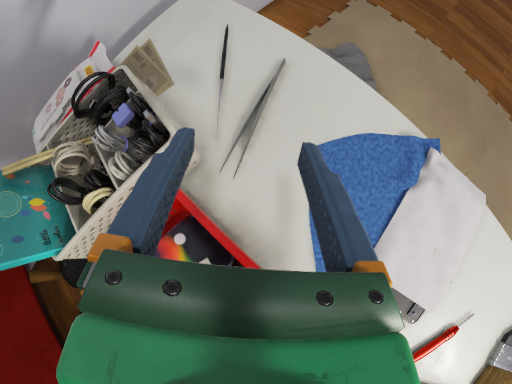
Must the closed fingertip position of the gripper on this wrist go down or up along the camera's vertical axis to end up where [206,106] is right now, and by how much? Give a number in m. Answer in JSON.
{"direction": "up", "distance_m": 0.082}

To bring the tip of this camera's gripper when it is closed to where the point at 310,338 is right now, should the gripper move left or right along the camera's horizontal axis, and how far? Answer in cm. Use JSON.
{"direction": "right", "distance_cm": 1.7}

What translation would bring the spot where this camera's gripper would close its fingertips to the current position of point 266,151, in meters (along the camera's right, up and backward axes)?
(0.017, 0.016, -0.128)

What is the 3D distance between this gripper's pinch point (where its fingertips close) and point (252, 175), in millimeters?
128

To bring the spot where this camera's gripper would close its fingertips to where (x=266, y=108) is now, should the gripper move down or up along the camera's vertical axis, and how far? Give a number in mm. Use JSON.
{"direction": "up", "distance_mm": 71}

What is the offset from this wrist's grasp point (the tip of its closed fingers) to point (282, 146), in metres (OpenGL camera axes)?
(0.035, 0.022, -0.125)

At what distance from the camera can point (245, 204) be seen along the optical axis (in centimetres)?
28.9

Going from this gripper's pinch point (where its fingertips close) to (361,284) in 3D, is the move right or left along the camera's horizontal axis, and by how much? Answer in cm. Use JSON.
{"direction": "right", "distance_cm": 3.4}

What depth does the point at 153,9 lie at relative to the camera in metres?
0.50

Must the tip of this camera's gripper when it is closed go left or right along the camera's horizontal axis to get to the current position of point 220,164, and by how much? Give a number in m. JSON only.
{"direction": "left", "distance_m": 0.036}

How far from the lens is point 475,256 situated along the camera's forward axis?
0.716 ft

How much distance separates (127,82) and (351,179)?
0.32 metres

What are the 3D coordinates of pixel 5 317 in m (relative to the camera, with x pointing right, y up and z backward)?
(-0.649, -0.325, -0.389)

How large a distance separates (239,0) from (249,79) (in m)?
0.56

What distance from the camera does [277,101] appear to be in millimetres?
301

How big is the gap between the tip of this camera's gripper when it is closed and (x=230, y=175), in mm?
136

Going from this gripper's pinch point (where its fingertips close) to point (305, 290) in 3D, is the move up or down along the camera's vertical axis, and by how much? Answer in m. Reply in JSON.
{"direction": "down", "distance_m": 0.054}

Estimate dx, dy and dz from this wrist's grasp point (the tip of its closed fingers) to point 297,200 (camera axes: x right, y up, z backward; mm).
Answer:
(50, -39, -111)

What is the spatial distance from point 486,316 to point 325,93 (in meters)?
0.34

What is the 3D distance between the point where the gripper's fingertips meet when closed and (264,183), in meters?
0.12
